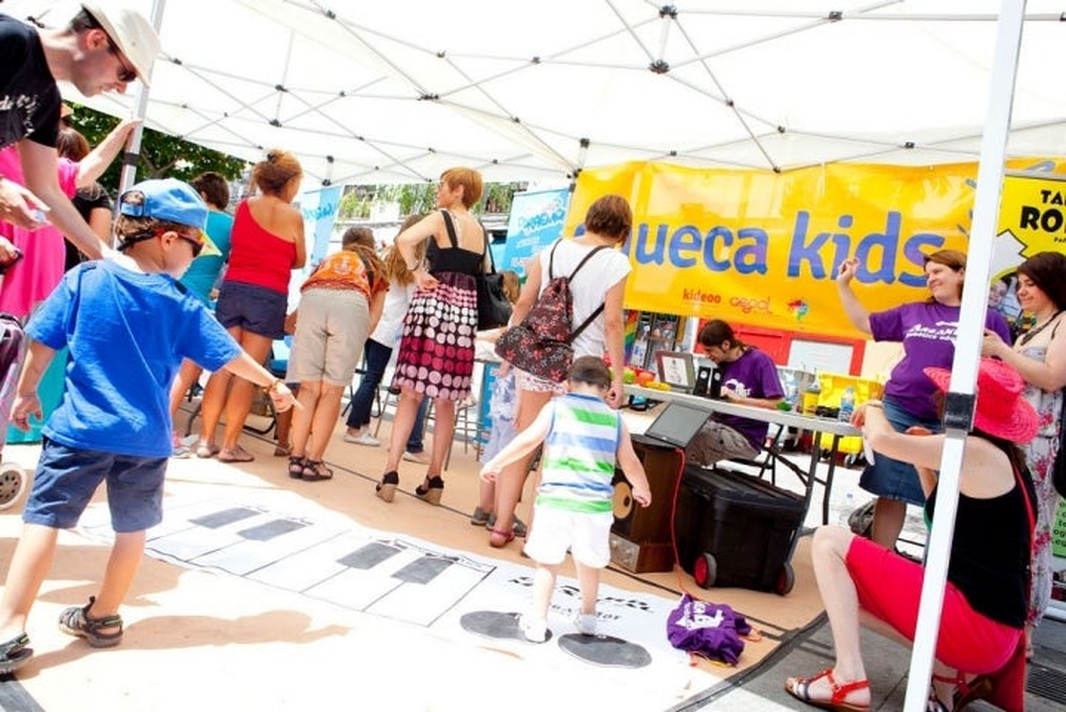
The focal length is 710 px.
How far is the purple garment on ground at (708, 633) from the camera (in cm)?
274.8
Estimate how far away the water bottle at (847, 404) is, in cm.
400.4
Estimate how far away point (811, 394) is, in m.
4.486
